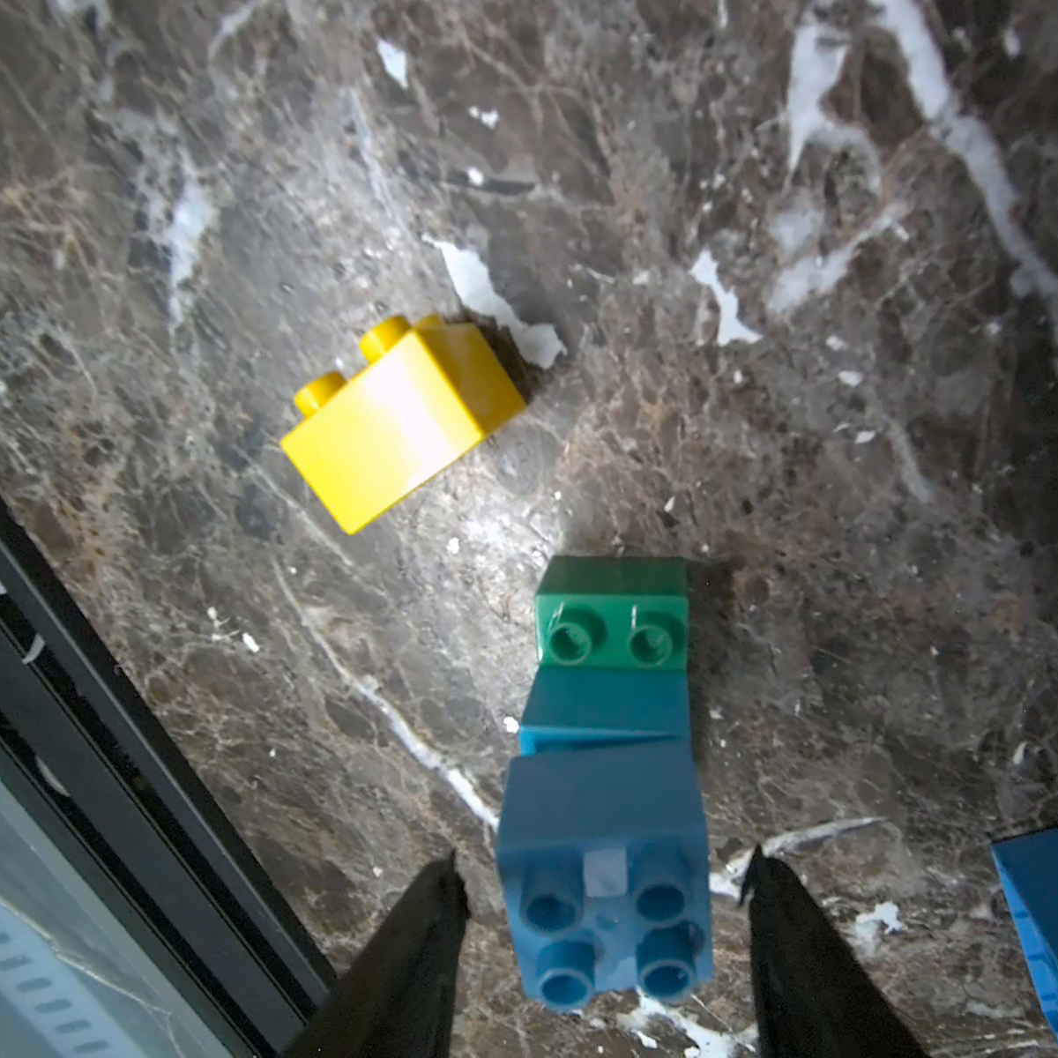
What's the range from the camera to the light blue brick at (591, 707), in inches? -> I'd estimate 4.4in.
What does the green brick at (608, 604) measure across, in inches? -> Maybe 1.2in.
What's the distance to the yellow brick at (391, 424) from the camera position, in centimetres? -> Estimated at 9.9cm.
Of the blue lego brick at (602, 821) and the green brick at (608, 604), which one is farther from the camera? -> The green brick.
